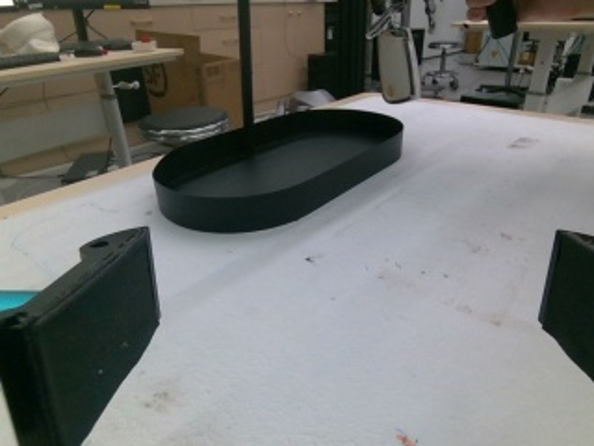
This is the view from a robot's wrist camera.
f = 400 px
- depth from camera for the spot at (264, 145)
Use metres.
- ~0.487 m.
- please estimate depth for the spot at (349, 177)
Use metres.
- ~0.369 m.
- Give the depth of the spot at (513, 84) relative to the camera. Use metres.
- ~3.309 m.
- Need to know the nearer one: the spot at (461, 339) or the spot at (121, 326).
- The spot at (121, 326).
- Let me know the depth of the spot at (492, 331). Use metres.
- ~0.209 m.
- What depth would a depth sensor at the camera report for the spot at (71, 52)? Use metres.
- ~1.521 m.
